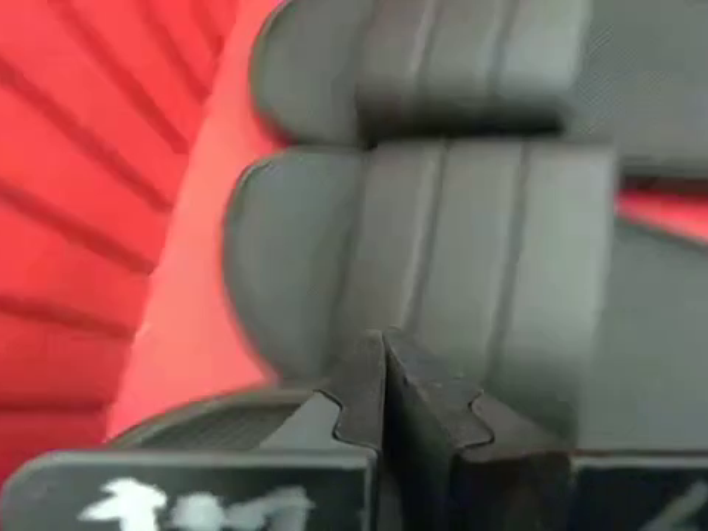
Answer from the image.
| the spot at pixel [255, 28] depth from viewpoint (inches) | 9.8 |
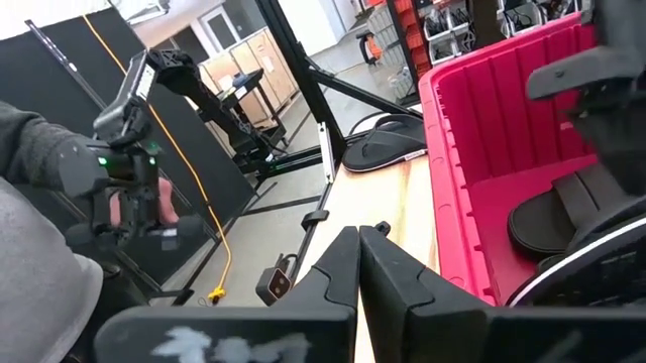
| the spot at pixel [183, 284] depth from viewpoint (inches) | 97.9 |
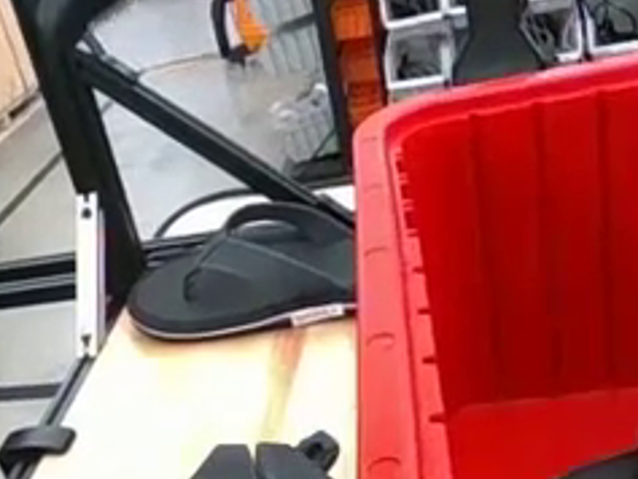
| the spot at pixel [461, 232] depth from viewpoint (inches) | 20.5 |
